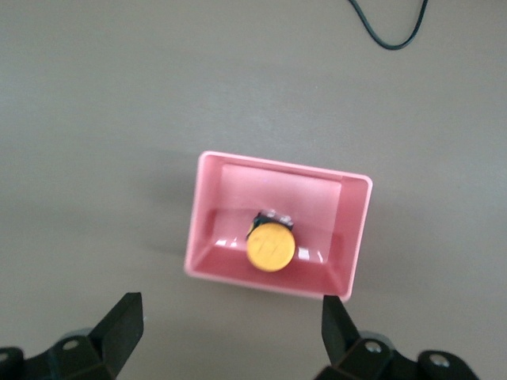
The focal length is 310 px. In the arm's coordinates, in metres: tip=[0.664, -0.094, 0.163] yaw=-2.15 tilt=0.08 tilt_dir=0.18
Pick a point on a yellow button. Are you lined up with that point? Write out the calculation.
Yellow button: at (270, 243)
Where the gripper would land: (246, 260)
Gap right in the image ≈ 0.020 m
Gap up in the image ≈ 0.014 m
Image right, in the arm's axes = (cos(yaw), sin(yaw)) = (cos(-2.15), sin(-2.15)) = (-0.547, -0.837)
Image up, in the arm's axes = (-sin(yaw), cos(yaw)) = (0.837, -0.547)
Move = gap right × image right + gap up × image up = 0.020 × (-0.547, -0.837) + 0.014 × (0.837, -0.547) = (0.001, -0.024) m
Target = tip + move = (0.664, -0.094) + (0.001, -0.024) = (0.665, -0.118) m
Length of the move = √(0.001² + (-0.024)²) = 0.024 m
Lined up (within 0.02 m)? 0.024 ≥ 0.02, so no
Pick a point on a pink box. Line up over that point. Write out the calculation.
Pink box: at (325, 201)
Where the gripper would land: (246, 260)
Gap right in the image ≈ 0.077 m
Gap up in the image ≈ 0.040 m
Image right, in the arm's axes = (cos(yaw), sin(yaw)) = (cos(-2.15), sin(-2.15)) = (-0.547, -0.837)
Image up, in the arm's axes = (-sin(yaw), cos(yaw)) = (0.837, -0.547)
Move = gap right × image right + gap up × image up = 0.077 × (-0.547, -0.837) + 0.040 × (0.837, -0.547) = (-0.009, -0.086) m
Target = tip + move = (0.664, -0.094) + (-0.009, -0.086) = (0.655, -0.180) m
Length of the move = √((-0.009)² + (-0.086)²) = 0.086 m
Lined up to begin with (within 0.02 m)? 0.086 ≥ 0.02, so no
